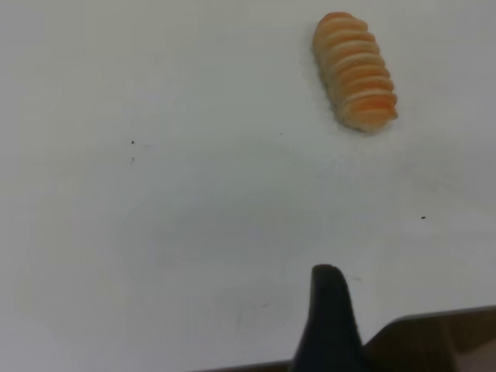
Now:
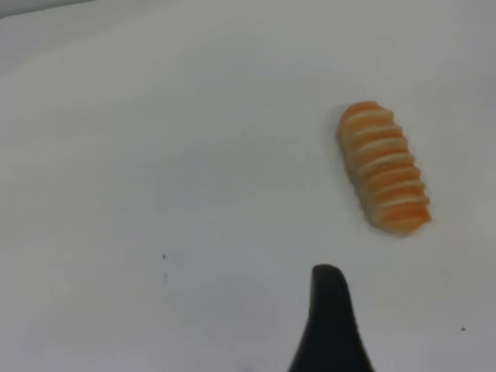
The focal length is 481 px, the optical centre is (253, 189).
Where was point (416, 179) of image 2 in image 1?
[385, 77]
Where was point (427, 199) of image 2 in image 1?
[395, 97]
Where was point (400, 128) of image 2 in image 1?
[373, 36]
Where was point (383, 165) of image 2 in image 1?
[354, 63]
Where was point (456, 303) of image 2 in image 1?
[415, 189]
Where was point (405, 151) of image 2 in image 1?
[377, 54]
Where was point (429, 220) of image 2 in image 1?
[395, 116]
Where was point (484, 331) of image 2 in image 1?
[441, 212]
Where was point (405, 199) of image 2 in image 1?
[373, 91]
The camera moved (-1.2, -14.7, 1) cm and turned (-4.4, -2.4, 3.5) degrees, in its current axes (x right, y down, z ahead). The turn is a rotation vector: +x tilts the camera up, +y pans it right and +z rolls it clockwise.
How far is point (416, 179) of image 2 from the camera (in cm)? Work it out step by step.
Same point in image 1: (385, 77)
Lens distortion: small
Without the rotation = (385, 77) rotated by (4.4, 2.4, -3.5) degrees = (402, 27)
Parallax in y = 27 - 179 = -152 px
Pixels from centre = 27 - 189 = -162 px
Depth = (focal length * move down - pixels from centre * move ahead) / parallax = (481 * (-14.7) - (-162) * 1) / (-152) = (-7070.7 - (-162)) / (-152) = -6908.7 / (-152) = 45.5 cm
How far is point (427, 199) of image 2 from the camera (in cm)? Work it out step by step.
Same point in image 1: (395, 97)
Lens distortion: small
Without the rotation = (395, 97) rotated by (4.4, 2.4, -3.5) degrees = (413, 47)
Parallax in y = 47 - 199 = -152 px
Pixels from centre = 47 - 189 = -142 px
Depth = (focal length * move down - pixels from centre * move ahead) / parallax = (481 * (-14.7) - (-142) * 1) / (-152) = (-7070.7 - (-142)) / (-152) = -6928.7 / (-152) = 45.6 cm
